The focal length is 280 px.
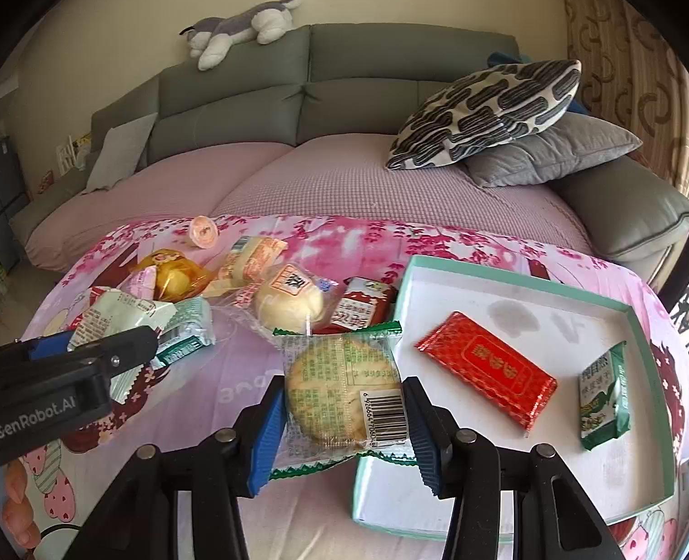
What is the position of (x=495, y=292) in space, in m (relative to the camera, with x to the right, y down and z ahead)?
(0.154, 0.009, 0.257)

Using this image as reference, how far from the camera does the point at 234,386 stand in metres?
0.199

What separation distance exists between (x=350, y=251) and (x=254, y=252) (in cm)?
10.8

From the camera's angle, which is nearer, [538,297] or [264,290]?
[264,290]

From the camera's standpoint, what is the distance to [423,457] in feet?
0.250

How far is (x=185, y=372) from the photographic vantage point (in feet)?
0.686

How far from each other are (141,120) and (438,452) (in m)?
1.512

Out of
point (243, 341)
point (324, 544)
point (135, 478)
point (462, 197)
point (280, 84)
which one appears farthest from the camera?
point (280, 84)

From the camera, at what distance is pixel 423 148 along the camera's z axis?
0.453m

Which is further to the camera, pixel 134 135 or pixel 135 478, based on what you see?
pixel 134 135

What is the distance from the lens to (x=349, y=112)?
799 millimetres

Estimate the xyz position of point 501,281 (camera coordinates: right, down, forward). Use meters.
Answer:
(0.158, -0.002, 0.251)

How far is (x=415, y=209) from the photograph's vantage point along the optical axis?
1.346 feet

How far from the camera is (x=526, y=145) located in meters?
0.390

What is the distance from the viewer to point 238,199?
490mm

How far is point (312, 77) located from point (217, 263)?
89.9 centimetres

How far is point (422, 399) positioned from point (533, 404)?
13.5 cm

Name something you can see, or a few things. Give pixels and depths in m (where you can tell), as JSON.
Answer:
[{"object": "round biscuit", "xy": [342, 388], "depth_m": 0.107}, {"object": "small green-and-white packet", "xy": [602, 397]}, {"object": "red packet", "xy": [487, 378], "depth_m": 0.178}]
